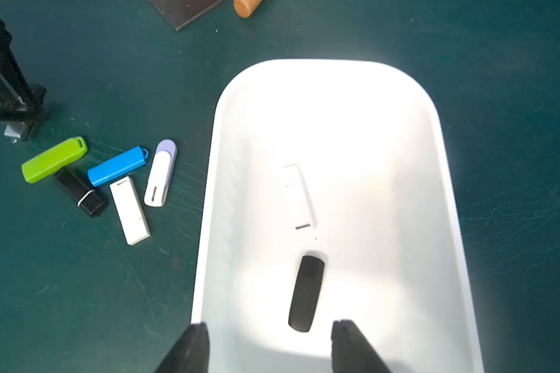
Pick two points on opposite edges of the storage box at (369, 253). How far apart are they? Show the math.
True size ≈ 17.1 cm
Edges: (198, 253), (464, 253)
Size in the image = 464 − 198 = 266 px
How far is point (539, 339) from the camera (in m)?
0.222
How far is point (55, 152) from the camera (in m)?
0.273
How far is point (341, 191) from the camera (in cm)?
26.3
